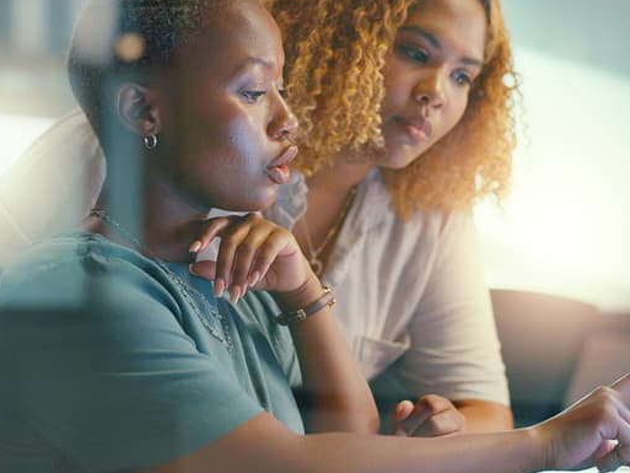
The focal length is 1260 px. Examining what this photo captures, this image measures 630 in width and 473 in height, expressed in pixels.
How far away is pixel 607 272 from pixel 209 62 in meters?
1.62

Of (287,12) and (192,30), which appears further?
(287,12)

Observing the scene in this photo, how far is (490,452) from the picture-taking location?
83 cm

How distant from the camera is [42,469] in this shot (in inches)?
34.2

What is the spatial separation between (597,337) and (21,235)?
28.1 inches

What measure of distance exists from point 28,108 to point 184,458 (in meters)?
1.20

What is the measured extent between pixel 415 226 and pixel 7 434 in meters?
0.56

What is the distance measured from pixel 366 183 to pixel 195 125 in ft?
1.20

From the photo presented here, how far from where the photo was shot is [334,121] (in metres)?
1.15

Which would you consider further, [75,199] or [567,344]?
[567,344]

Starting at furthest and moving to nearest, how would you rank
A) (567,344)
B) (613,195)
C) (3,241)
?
(613,195)
(567,344)
(3,241)

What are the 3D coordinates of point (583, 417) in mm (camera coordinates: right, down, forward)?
(180, 121, 859)

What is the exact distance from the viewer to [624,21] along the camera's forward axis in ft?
8.68

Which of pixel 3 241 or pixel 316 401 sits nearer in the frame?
pixel 316 401

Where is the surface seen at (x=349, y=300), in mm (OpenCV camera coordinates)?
(34, 64, 1262)

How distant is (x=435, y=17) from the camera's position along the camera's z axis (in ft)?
3.81

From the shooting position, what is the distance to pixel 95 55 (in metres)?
0.94

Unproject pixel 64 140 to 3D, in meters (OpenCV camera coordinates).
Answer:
(-0.25, -0.10, 1.24)

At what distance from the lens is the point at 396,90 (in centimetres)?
114

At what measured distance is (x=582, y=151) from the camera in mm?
1837

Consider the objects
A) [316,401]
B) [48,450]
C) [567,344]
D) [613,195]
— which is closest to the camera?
[48,450]

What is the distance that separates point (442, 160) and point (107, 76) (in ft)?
1.40

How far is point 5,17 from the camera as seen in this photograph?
9.44ft
